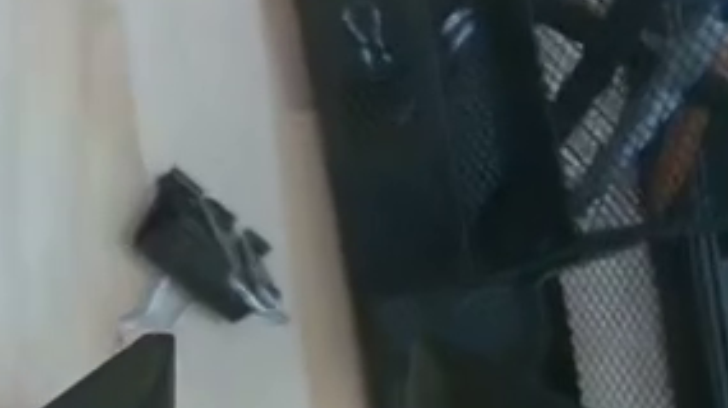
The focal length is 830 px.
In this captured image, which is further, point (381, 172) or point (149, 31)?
point (381, 172)

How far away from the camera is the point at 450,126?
0.20 metres

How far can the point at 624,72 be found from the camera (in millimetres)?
237

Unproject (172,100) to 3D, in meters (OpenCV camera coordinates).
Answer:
(-0.044, -0.024, 0.187)

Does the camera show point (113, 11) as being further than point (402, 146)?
No

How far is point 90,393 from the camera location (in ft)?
0.27

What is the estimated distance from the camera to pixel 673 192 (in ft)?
0.82

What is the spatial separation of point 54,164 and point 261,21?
75 mm

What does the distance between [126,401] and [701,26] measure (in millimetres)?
188

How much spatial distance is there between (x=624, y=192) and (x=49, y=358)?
0.541 ft

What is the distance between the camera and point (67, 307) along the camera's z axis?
0.16 meters

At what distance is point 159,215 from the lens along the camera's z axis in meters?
0.17

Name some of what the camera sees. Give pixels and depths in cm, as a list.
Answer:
- black organizer (547,90): 24.3 cm
- black clip (210,248): 17.2 cm

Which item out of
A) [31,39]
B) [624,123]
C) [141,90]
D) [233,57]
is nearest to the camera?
[31,39]

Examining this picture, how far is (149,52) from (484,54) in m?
0.10

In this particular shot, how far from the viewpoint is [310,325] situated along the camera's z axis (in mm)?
212

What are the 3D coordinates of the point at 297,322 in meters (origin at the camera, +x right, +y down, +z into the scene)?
(-0.017, 0.030, 0.209)

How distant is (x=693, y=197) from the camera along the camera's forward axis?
0.25 m
